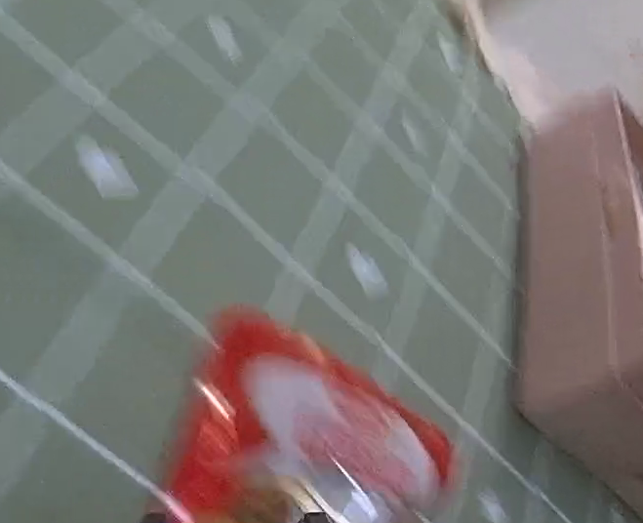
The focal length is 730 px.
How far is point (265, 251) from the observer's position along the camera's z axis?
254mm

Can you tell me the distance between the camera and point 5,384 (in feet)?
0.56

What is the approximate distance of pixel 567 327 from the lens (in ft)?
1.06

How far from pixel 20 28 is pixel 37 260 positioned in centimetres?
8.8

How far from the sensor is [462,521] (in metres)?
0.26

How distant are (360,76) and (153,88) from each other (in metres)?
0.12

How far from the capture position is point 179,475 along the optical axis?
0.19 m

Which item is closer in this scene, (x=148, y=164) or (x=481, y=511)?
(x=148, y=164)

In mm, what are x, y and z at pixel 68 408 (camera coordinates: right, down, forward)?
(-66, 38, 181)

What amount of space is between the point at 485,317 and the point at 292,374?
0.13 m

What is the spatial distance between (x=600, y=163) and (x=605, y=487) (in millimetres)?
169

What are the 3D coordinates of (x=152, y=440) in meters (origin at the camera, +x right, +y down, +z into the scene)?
(-0.046, 0.049, 0.193)

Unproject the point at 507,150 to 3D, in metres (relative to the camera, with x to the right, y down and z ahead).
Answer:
(0.109, -0.066, 0.417)

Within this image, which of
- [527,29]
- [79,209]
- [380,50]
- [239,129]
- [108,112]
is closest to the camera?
[79,209]

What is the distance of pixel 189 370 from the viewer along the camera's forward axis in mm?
212

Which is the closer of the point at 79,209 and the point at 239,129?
the point at 79,209

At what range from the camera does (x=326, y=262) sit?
0.27 metres

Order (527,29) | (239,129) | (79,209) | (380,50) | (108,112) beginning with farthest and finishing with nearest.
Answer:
(527,29), (380,50), (239,129), (108,112), (79,209)

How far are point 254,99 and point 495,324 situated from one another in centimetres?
14.9

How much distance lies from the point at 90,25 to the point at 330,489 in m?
0.18

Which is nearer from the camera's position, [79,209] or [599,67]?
[79,209]

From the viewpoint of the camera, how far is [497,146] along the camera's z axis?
1.342ft

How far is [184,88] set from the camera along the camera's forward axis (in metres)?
0.26
